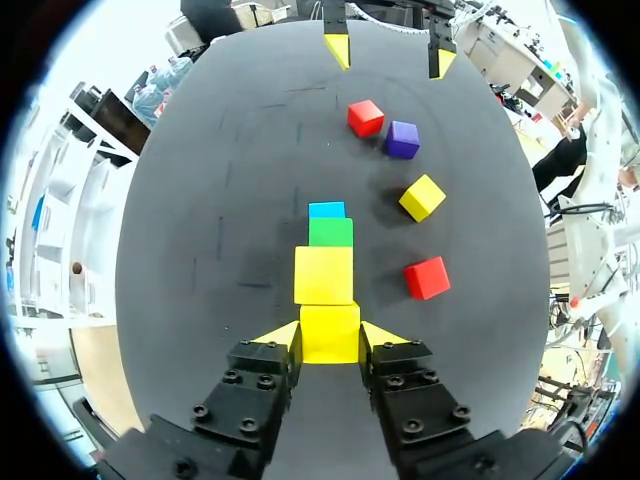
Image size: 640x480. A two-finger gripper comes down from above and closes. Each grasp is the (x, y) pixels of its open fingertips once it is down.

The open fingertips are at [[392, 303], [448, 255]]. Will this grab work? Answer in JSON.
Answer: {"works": true}

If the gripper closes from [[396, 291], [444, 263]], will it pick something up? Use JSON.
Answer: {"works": true}

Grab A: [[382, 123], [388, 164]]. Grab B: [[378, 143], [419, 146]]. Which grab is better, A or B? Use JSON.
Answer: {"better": "B", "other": "blocked"}

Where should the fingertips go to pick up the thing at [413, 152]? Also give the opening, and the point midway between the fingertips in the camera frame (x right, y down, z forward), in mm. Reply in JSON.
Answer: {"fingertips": [[377, 150], [421, 140]], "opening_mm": 63, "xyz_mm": [82, -115, 214]}

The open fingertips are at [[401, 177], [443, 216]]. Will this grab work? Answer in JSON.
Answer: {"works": true}

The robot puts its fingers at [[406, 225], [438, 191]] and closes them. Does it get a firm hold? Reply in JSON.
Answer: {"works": true}

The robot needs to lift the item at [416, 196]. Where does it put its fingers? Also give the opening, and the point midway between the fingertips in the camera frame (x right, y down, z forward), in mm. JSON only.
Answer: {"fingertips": [[392, 222], [437, 182]], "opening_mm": 76, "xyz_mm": [91, -46, 201]}

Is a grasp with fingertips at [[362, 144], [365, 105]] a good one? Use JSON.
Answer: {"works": true}

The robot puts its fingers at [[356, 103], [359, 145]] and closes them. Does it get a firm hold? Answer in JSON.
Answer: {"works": true}

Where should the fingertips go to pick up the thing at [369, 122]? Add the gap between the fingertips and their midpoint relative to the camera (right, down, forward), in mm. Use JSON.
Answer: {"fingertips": [[336, 110], [374, 146]], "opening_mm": 73, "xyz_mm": [30, -139, 219]}

